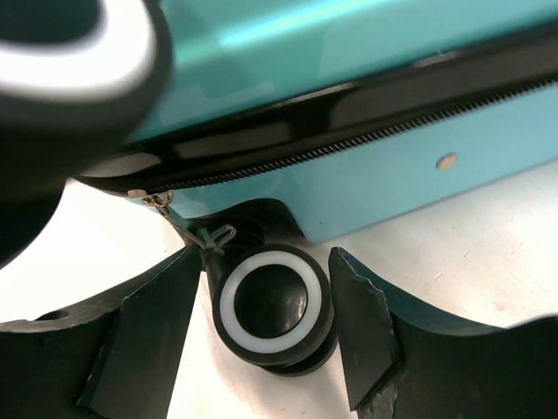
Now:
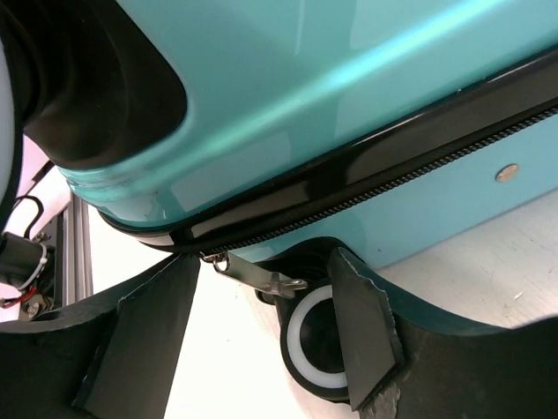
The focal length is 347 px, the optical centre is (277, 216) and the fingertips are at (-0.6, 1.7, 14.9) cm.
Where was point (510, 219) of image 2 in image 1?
[438, 208]
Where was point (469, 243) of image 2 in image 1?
[400, 227]
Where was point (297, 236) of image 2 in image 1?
[244, 193]
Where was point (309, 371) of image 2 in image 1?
[242, 336]
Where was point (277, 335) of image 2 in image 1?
[204, 294]
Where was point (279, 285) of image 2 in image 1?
[217, 243]
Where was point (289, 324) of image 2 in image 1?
[224, 287]
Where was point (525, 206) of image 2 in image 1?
[451, 199]
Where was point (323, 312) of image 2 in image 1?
[258, 277]
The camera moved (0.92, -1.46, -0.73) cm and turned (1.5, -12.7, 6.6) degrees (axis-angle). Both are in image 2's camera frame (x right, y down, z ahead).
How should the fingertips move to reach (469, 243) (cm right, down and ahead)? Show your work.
In image 1: (400, 227)
Lens distortion: small, but there's too little parallax to triangulate reliably
Depth by eye ≈ 18.6 cm
Right of the camera = (x − centre x) × depth ÷ focal length = (469 − 277) × 18.6 ÷ 347 = 10.3 cm
Down from the camera = (y − centre y) × depth ÷ focal length = (243 − 216) × 18.6 ÷ 347 = 1.4 cm
Offset = (right, down, depth) − fingertips = (10.3, 1.4, 18.6) − (-0.6, 1.7, 14.9) = (10.9, -0.3, 3.7) cm
Would closing now pinch that exact spot? no
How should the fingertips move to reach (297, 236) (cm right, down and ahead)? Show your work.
In image 1: (244, 193)
Lens distortion: small
With the camera's turn undone = (244, 193) rotated by (-1.5, 12.7, -6.6) degrees = (319, 202)
Parallax in y = 202 − 236 = -34 px
Pixels from centre = 202 − 216 = -14 px
Depth = (focal length × move down − pixels from centre × move ahead) ÷ parallax = (347 × (-1.46) − (-14) × (-0.73)) ÷ (-34) = (-506.62 − 10.22) ÷ (-34) = -516.84 ÷ (-34) = 15.2 cm
Right of the camera = (x − centre x) × depth ÷ focal length = (297 − 277) × 15.2 ÷ 347 = 0.9 cm
Down from the camera = (y − centre y) × depth ÷ focal length = (236 − 216) × 15.2 ÷ 347 = 0.9 cm
Offset = (right, down, depth) − fingertips = (0.9, 0.9, 15.2) − (-0.6, 1.7, 14.9) = (1.5, -0.8, 0.3) cm
Would closing now pinch that exact spot? maybe
